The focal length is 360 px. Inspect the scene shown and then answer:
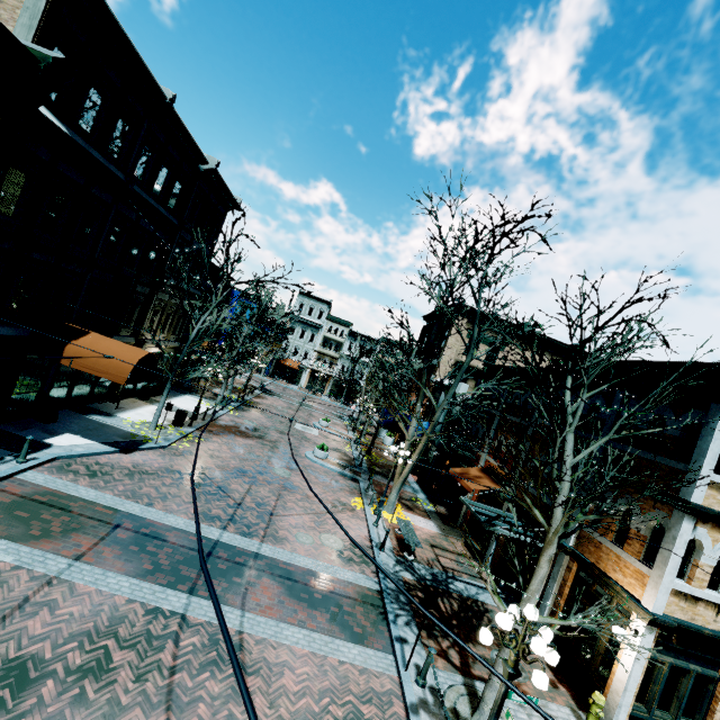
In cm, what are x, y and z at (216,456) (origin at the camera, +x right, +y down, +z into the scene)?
(-712, 477, 1786)

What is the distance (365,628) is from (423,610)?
29.0ft

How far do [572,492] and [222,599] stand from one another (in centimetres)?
926

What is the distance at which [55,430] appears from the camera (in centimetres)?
1426

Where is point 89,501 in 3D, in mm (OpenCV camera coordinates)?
(-8220, 4290, 10938)

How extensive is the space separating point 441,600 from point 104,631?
9.82 metres

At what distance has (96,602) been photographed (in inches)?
303

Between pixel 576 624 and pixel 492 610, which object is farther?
pixel 492 610

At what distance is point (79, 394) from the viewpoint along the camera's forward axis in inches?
679

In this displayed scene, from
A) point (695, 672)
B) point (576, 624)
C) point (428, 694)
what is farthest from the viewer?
point (695, 672)

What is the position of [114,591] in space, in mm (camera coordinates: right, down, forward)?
(-5564, 5233, 8148)

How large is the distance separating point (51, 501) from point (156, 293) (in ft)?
40.9

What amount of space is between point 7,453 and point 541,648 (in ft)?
50.7

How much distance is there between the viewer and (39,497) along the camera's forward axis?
10297 millimetres

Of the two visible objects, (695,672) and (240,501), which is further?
(240,501)

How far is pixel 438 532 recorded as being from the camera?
18094mm

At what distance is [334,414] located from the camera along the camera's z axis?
4297 centimetres

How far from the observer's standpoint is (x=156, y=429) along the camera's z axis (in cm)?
1802

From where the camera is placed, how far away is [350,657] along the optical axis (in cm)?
869

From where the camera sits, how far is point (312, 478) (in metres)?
19.5

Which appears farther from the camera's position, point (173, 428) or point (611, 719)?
point (173, 428)

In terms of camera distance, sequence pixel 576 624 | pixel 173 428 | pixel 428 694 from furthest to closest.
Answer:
pixel 173 428 > pixel 428 694 > pixel 576 624

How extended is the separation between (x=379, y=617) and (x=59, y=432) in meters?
13.8
